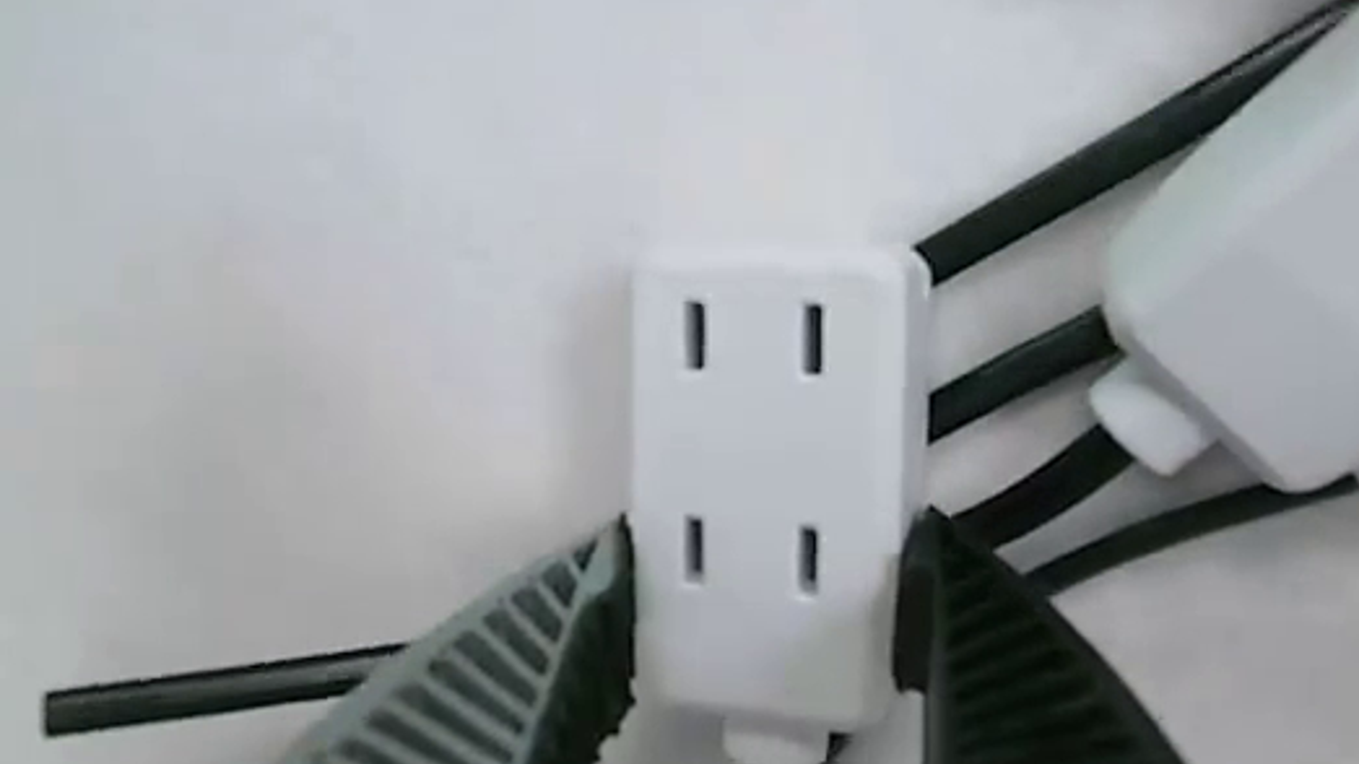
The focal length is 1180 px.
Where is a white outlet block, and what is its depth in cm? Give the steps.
Location: (773, 401)
Endpoints: (630, 507), (916, 513)
Apparent span = sqrt((916 - 630)**2 + (513 - 507)**2) = 286 px
Real span ~ 3.0 cm
Depth = focal length * real span / apparent span = 1180 * 3.0 / 286 = 12.4 cm
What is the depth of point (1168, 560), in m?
0.127
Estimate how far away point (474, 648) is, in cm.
10.5
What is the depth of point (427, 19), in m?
0.137
